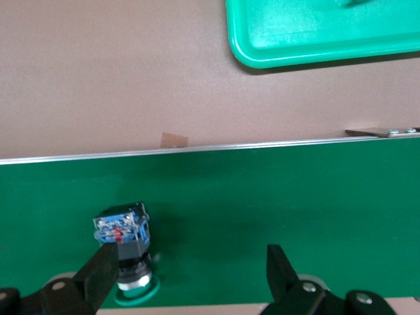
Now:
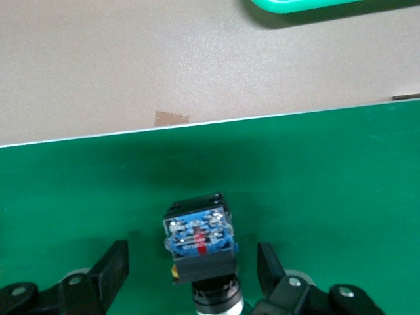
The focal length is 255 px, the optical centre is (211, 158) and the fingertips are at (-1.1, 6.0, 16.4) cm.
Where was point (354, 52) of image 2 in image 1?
[316, 95]
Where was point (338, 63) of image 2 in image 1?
[304, 103]
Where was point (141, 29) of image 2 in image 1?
[154, 71]
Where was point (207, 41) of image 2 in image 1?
[204, 81]
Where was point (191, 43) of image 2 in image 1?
[192, 83]
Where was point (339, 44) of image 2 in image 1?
[305, 88]
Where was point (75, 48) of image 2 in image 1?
[104, 83]
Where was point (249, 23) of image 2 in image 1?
[236, 70]
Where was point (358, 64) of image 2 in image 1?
[319, 104]
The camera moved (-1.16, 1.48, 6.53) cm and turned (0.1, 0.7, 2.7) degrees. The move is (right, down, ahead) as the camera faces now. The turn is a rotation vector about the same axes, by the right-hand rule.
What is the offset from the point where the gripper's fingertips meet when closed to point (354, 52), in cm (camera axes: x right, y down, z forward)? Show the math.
Same point in image 1: (316, 95)
Lens distortion: small
Without the rotation = (316, 95) rotated by (-0.1, -0.7, -2.7) degrees = (309, 91)
Shift in x = 309 - 354 = -45 px
Pixels from centre = 309 - 211 = 98 px
Depth = (focal length × move right - pixels from centre × move ahead) / shift = (255 × (-1.16) - 98 × 6.53) / (-45) = (-295.8 - 639.94) / (-45) = -935.74 / (-45) = 20.8 cm
Right of the camera ≈ 11.8 cm
Down from the camera ≈ -8.8 cm
Offset = (right, down, depth) - fingertips = (11.8, -8.8, 20.8) - (-1.1, 6.0, 16.4) = (12.9, -14.8, 4.4) cm
Between the fingers? no
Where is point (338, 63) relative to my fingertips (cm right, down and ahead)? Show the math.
Same point in image 1: (304, 103)
Lens distortion: small
Without the rotation = (304, 103) rotated by (-0.1, -0.7, -2.7) degrees = (298, 99)
Shift in x = 298 - 338 = -40 px
Pixels from centre = 298 - 211 = 87 px
Depth = (focal length × move right - pixels from centre × move ahead) / shift = (255 × (-1.16) - 87 × 6.53) / (-40) = (-295.8 - 568.11) / (-40) = -863.91 / (-40) = 21.6 cm
Right of the camera ≈ 10.9 cm
Down from the camera ≈ -8.2 cm
Offset = (right, down, depth) - fingertips = (10.9, -8.2, 21.6) - (-1.1, 6.0, 16.4) = (12.0, -14.2, 5.2) cm
Between the fingers? no
